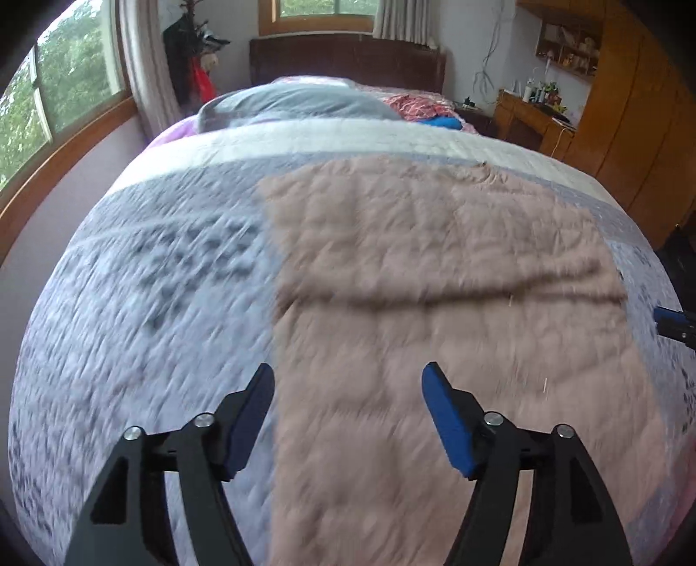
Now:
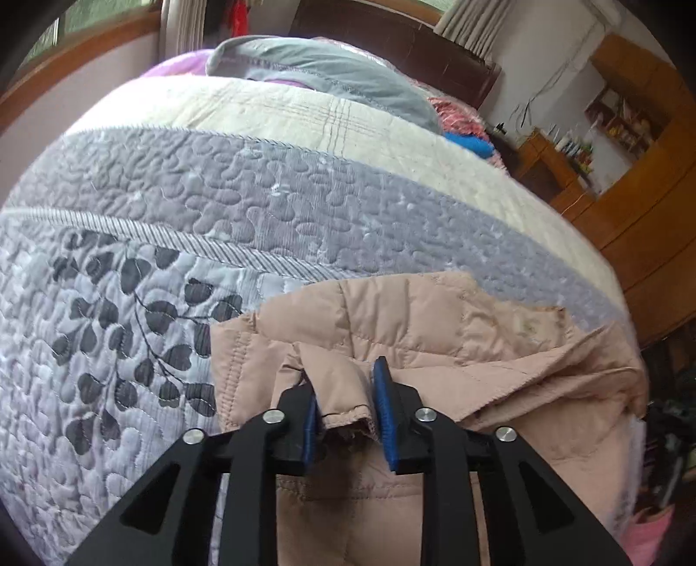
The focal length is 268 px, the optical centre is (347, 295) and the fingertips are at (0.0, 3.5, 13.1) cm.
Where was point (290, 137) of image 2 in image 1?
[270, 152]
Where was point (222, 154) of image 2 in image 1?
[231, 171]
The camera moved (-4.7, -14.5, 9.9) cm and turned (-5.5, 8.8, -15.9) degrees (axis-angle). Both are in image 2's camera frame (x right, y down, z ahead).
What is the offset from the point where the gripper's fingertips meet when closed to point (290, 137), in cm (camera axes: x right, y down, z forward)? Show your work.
Same point in image 1: (270, 152)
Lens distortion: too large to triangulate
Estimated depth ~ 26.9 cm
Right of the camera ~ -6.7 cm
Down from the camera ~ -18.6 cm
From the fingertips = (right, down, depth) - fingertips = (-6.7, -18.6, 26.9) - (0.0, 3.5, 13.1) = (-6.7, -22.1, 13.8) cm
Between the fingers? no
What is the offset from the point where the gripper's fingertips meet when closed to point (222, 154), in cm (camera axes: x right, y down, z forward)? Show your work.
Same point in image 1: (231, 171)
Lens distortion: too large to triangulate
Estimated depth ~ 22.4 cm
Right of the camera ~ -12.9 cm
Down from the camera ~ -14.5 cm
From the fingertips = (right, down, depth) - fingertips = (-12.9, -14.5, 22.4) - (0.0, 3.5, 13.1) = (-12.9, -18.0, 9.3) cm
Between the fingers? no
